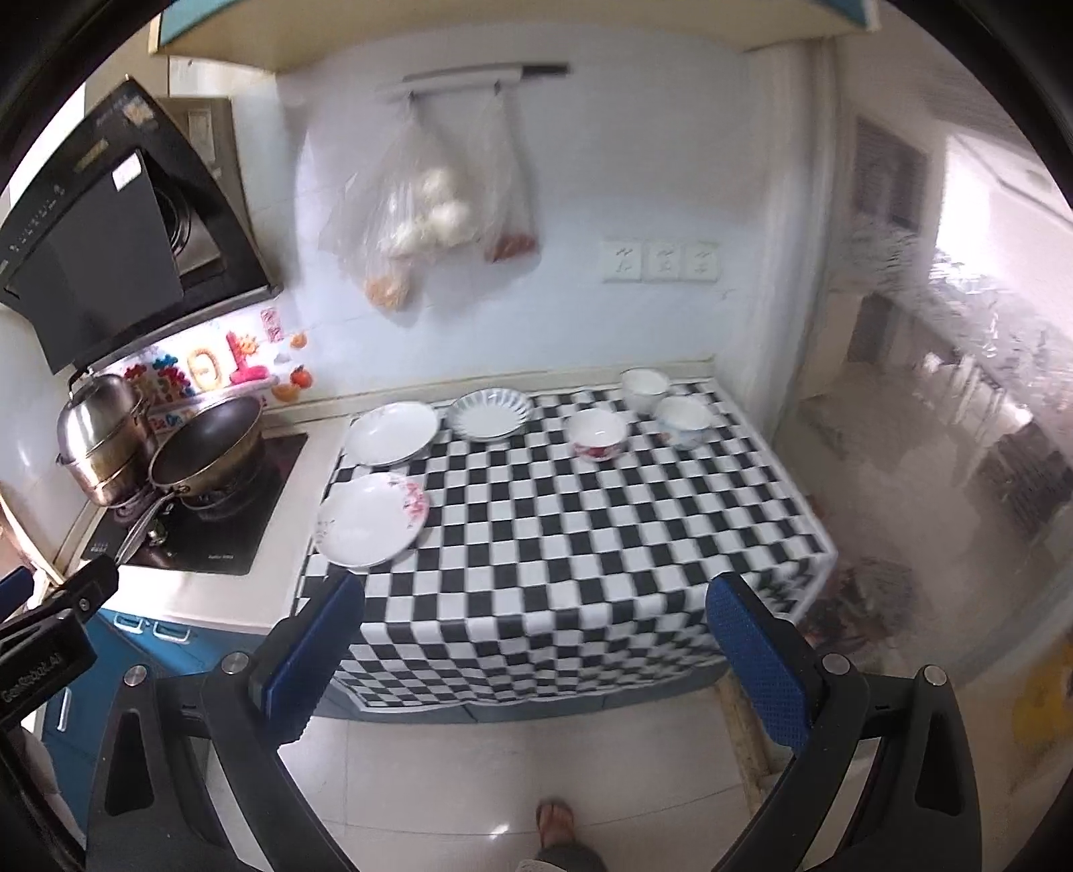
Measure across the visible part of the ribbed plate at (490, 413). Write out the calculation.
Physical size ≈ 18.1 cm
Opposite edges: (448, 424), (531, 405)
Size in the image = √((531 − 448)² + (424 − 405)²) = 85 px
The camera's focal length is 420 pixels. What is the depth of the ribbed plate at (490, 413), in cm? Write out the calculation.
Distance = focal length × physical size ÷ size in the image = 420 × 18.1 ÷ 85 = 89.4 cm
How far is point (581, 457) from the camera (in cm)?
75.0
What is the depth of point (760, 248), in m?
0.681
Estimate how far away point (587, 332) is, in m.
0.870
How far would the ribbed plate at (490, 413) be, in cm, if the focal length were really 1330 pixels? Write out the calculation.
Distance = focal length × physical size ÷ size in the image = 1330 × 18.1 ÷ 85 = 283.2 cm
